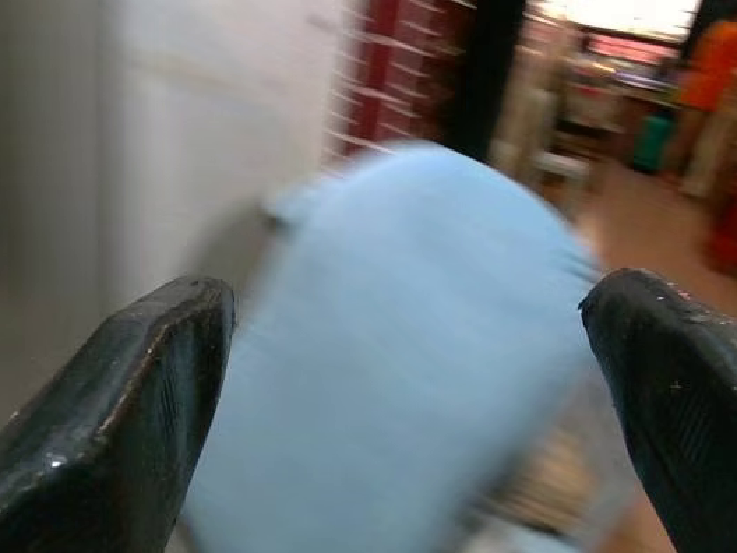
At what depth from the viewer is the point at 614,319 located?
0.301 feet

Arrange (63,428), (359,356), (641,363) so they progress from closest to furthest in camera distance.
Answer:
(63,428) < (641,363) < (359,356)

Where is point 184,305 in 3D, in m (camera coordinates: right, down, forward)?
(-0.026, 0.004, 0.080)

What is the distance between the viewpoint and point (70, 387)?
6.3 cm

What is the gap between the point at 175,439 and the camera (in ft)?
0.24

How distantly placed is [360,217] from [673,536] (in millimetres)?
414

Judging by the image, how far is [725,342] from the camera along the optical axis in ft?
0.23

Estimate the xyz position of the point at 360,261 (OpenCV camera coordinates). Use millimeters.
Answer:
(-6, -12, 471)

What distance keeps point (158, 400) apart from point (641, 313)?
6.8 centimetres

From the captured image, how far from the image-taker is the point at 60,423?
0.194ft

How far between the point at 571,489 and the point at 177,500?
0.84 metres

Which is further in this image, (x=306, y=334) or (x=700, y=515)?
(x=306, y=334)

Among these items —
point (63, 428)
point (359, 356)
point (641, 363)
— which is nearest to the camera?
point (63, 428)

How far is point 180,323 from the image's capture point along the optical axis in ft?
0.25

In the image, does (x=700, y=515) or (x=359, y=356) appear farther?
(x=359, y=356)

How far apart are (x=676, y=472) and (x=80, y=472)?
2.85 inches

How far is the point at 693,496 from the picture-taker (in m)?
0.07

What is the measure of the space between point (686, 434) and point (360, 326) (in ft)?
1.28

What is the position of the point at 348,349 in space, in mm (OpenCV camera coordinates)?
(-16, 59, 461)

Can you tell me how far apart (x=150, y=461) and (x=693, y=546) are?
2.72 inches

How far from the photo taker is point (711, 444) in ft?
0.23

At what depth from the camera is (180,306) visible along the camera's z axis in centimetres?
7.9
